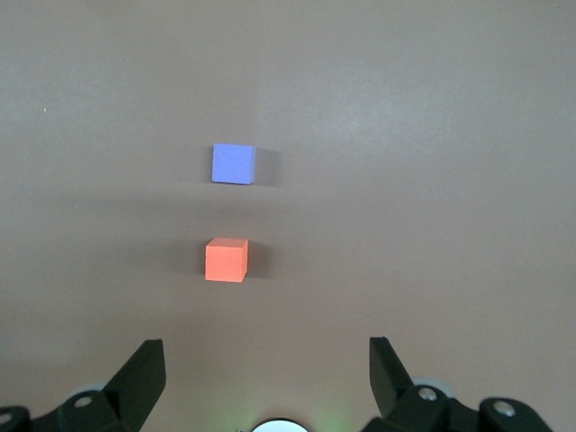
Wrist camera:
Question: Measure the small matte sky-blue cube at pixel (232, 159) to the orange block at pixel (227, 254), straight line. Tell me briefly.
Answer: About 156 mm.

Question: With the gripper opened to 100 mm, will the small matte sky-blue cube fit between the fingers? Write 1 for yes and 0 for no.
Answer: 1

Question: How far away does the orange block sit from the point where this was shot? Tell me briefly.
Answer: That's 580 mm.

